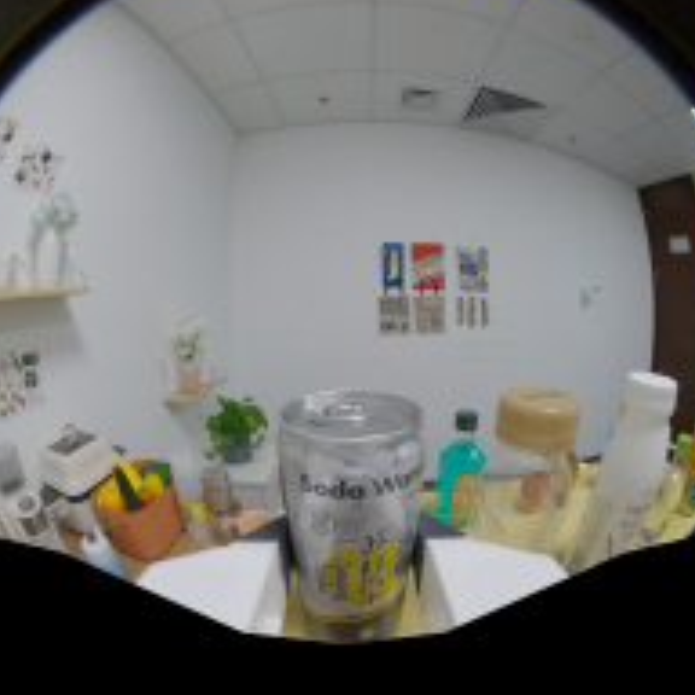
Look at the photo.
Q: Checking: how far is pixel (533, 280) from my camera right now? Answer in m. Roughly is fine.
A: 1.8 m.
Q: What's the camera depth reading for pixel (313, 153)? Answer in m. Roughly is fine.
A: 1.8 m.
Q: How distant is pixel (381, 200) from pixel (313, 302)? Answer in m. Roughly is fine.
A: 0.8 m.
